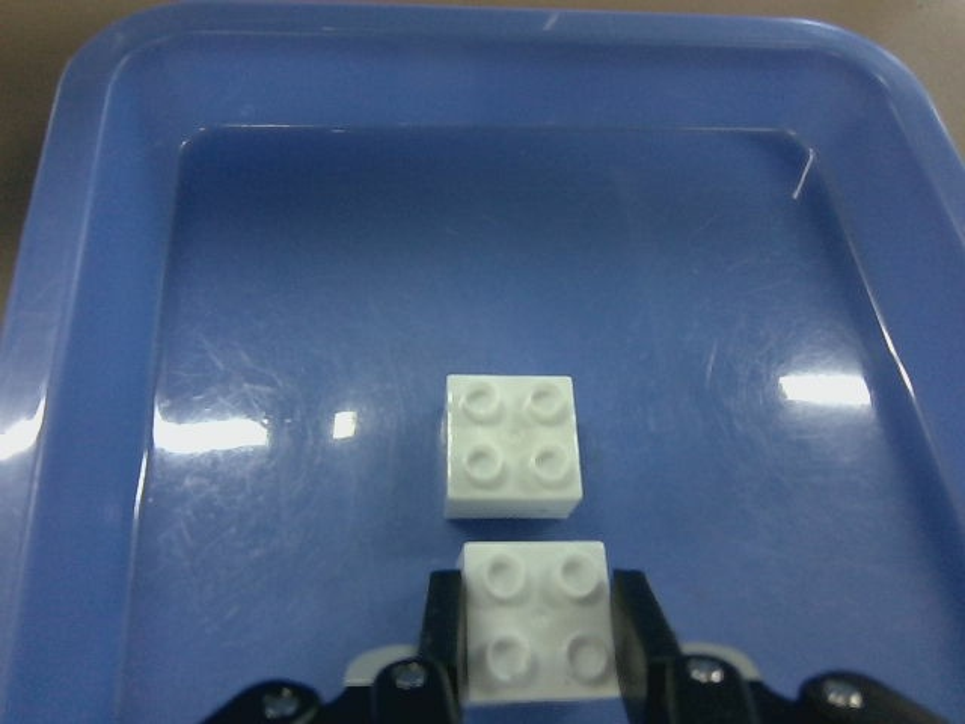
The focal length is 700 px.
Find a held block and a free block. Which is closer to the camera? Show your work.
Held block: pixel (536, 641), depth ≈ 14.3 cm
Free block: pixel (513, 444), depth ≈ 16.7 cm
Depths: 14.3 < 16.7
Closer: held block
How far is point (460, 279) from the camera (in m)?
0.21
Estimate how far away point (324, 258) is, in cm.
20.9
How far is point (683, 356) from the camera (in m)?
0.21
